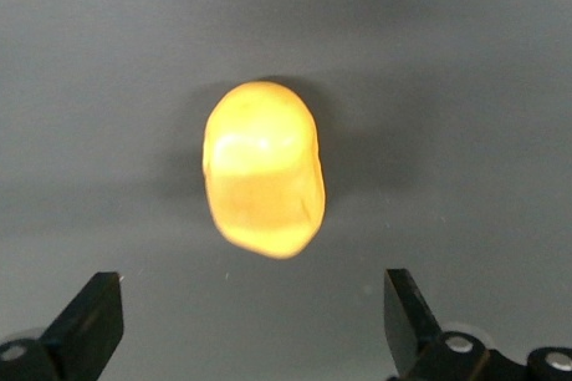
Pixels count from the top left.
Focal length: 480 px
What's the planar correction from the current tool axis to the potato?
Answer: 0.1cm right; 3.9cm up
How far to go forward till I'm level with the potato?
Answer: Roughly 4.4cm
